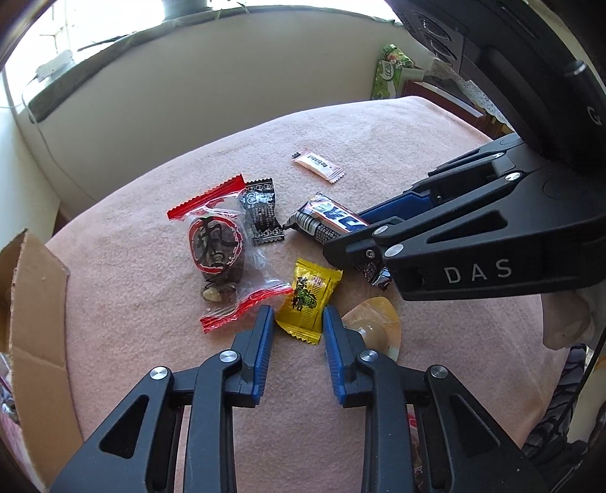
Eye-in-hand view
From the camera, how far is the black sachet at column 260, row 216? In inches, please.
6.0 in
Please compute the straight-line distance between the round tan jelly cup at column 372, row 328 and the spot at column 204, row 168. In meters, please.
0.194 m
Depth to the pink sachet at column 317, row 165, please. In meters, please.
0.191 m
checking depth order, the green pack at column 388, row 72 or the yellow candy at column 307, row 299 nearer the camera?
The yellow candy
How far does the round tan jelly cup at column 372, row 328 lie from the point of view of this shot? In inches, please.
4.3 in
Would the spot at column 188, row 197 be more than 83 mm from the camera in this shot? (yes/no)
Yes
